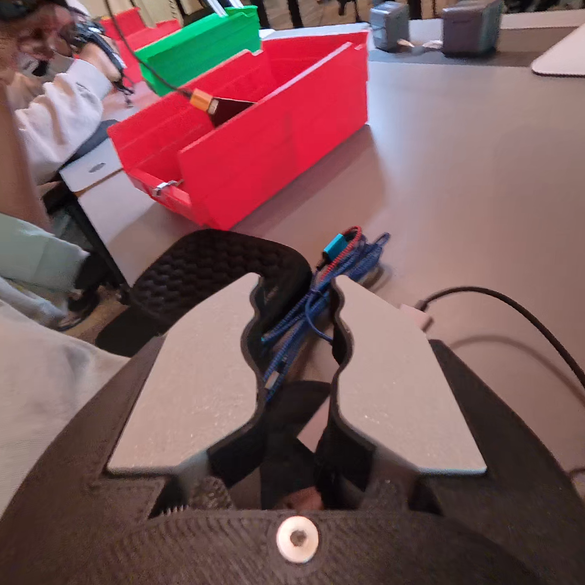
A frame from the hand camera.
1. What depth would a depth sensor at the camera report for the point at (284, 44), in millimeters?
The point at (284, 44) sits 515 millimetres from the camera.
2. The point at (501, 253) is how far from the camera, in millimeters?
The range from the camera to the point at (501, 253) is 268 millimetres.
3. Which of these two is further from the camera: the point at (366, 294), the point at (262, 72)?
Between the point at (366, 294) and the point at (262, 72), the object deeper in the scene is the point at (262, 72).
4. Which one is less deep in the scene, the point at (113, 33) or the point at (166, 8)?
Comparing the point at (113, 33) and the point at (166, 8), the smaller distance from the camera belongs to the point at (113, 33).
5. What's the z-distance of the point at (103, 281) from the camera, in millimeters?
Relative to the camera, the point at (103, 281) sits at a depth of 1088 millimetres.
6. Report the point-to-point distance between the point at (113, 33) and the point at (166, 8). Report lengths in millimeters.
A straight line from the point at (113, 33) to the point at (166, 8) would be 4058 millimetres long.
